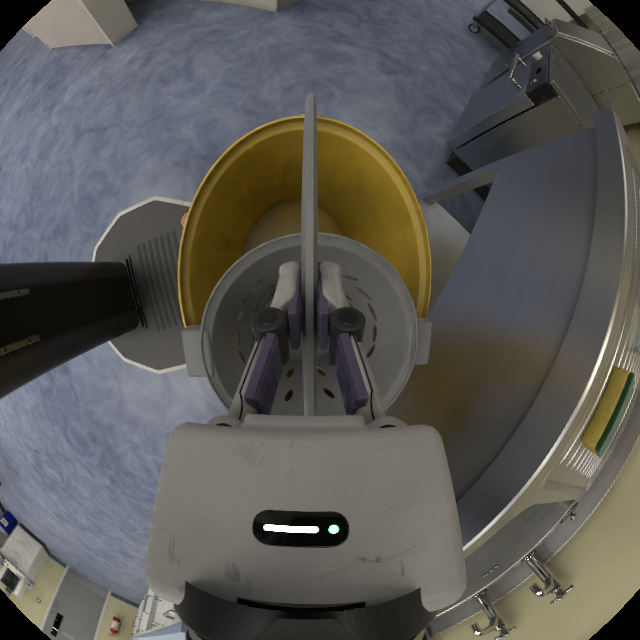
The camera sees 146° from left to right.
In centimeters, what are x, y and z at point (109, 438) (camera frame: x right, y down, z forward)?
(-117.4, 66.1, 94.4)

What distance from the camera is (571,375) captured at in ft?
0.453

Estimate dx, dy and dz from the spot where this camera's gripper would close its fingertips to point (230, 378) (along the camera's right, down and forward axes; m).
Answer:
(-0.090, 0.076, 0.117)

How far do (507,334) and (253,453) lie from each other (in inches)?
11.87

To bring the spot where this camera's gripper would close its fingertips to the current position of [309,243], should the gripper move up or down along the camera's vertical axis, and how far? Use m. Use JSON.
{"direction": "up", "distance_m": 0.022}

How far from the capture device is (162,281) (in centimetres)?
64.2

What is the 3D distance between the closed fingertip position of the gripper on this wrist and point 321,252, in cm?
12.0

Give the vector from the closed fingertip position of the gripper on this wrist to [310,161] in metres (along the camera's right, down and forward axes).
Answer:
(0.000, -0.069, -0.022)

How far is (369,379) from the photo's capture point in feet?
0.268

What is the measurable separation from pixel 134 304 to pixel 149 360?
18.7cm

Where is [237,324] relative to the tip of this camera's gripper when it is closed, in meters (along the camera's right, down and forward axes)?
(-0.090, 0.019, 0.144)

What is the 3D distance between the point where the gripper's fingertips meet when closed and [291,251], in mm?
110

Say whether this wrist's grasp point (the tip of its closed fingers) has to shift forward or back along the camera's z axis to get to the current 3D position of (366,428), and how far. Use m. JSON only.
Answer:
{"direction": "back", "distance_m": 0.078}

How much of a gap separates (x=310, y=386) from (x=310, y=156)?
125mm

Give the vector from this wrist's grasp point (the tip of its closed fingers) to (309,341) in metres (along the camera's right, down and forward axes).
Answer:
(0.000, 0.025, -0.010)

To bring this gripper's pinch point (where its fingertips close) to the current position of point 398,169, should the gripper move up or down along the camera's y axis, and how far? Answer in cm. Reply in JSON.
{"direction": "up", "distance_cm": 15.4}

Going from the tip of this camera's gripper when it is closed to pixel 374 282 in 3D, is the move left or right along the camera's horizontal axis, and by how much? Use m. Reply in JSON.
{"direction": "right", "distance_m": 0.063}

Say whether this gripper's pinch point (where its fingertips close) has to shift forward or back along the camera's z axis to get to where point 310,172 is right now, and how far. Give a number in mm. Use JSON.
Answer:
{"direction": "back", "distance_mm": 22}

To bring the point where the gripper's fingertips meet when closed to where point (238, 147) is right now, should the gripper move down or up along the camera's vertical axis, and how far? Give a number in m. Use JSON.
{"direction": "up", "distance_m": 0.169}

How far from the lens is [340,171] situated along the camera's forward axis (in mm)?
309
